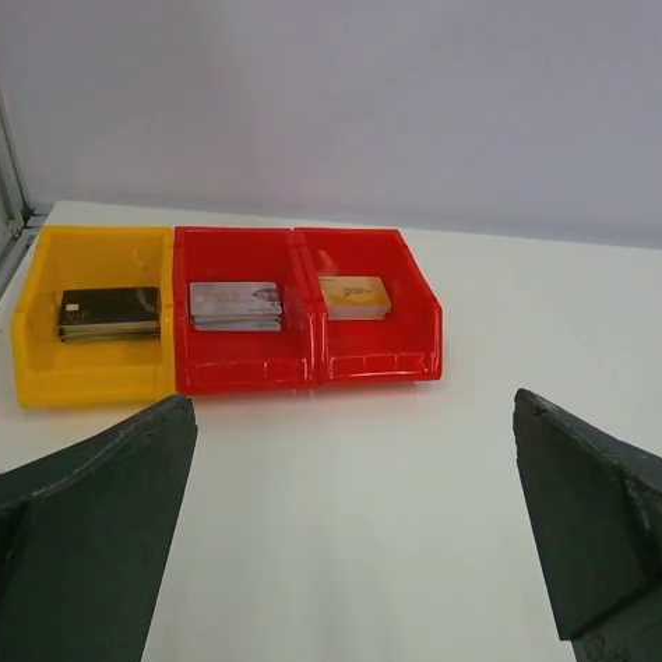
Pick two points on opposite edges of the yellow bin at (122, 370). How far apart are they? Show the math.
True size ~ 12.4 cm
Edges: (13, 317), (172, 315)
Size in pixels = sqrt((172 - 13)**2 + (317 - 315)**2) = 159 px
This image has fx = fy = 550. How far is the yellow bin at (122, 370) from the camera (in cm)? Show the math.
Distance = focal length * true size / size in pixels = 550 * 12.4 / 159 = 42.9 cm
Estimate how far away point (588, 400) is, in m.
0.567
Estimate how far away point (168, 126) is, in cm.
66.4
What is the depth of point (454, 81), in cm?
66.1
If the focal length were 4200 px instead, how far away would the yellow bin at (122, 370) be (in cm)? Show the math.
Distance = focal length * true size / size in pixels = 4200 * 12.4 / 159 = 327.5 cm
